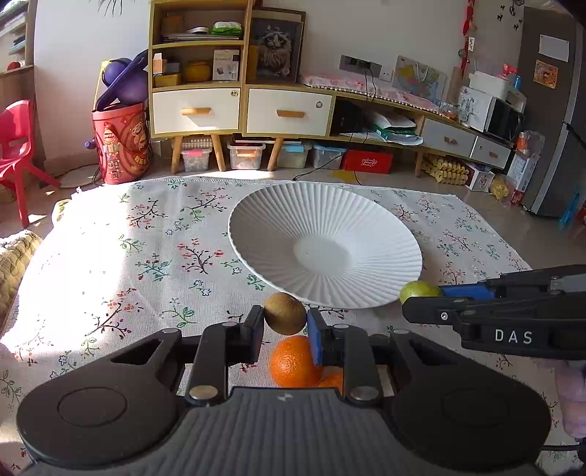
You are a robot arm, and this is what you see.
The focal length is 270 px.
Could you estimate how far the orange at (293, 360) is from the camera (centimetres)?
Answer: Looks like 17.1 cm.
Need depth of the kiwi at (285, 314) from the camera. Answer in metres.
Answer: 0.137 m.
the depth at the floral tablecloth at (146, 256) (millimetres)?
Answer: I'd say 272 mm.
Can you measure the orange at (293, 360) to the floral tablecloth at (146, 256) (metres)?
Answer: That's roughly 0.198 m.
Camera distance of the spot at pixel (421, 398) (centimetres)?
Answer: It's about 5.3 cm away.
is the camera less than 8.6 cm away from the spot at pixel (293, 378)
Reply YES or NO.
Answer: NO
